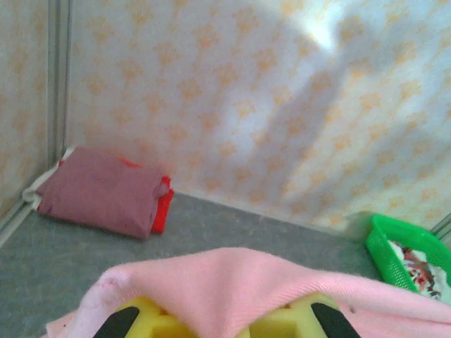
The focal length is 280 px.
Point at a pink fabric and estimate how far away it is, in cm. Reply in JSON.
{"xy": [94, 190], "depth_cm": 61.4}
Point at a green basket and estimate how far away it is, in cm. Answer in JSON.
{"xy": [387, 229], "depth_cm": 89.6}
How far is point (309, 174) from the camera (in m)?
0.803
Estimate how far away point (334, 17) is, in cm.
57.7
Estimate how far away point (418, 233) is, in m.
0.909
